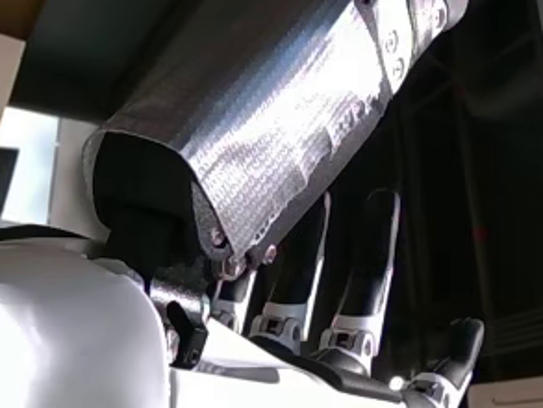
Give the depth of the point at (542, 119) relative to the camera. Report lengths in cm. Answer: 387.5
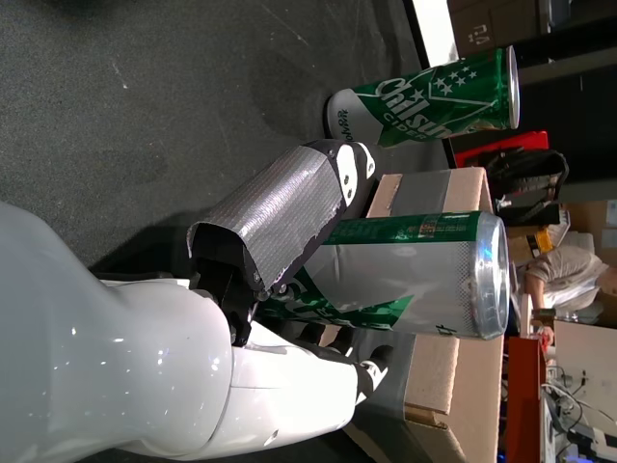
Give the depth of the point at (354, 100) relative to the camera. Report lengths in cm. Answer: 28.4
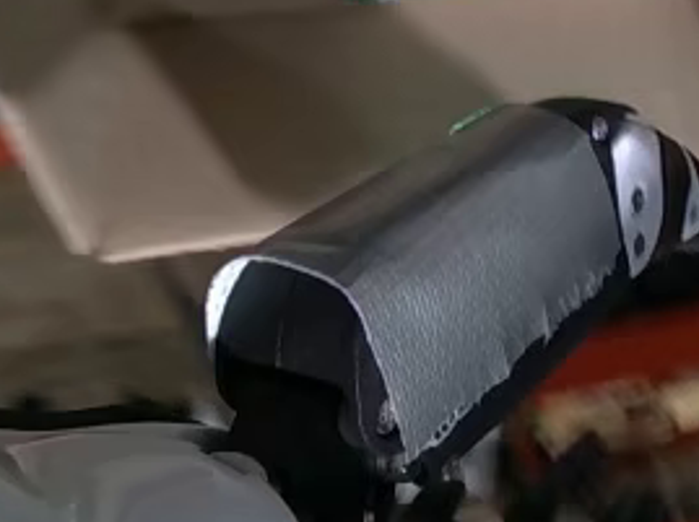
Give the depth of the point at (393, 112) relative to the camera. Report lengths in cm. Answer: 34.0
